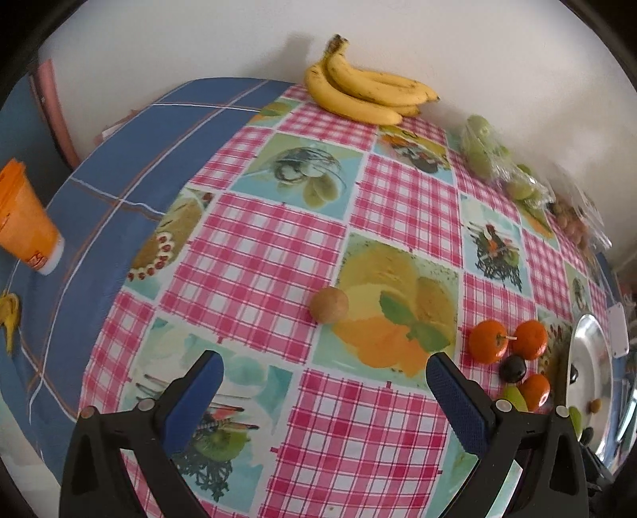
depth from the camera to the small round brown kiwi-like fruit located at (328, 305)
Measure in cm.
15.7 cm
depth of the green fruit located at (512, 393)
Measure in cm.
14.1 cm
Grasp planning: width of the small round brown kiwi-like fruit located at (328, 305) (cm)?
2.6 cm
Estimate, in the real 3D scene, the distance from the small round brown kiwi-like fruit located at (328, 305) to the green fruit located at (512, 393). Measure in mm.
172 mm
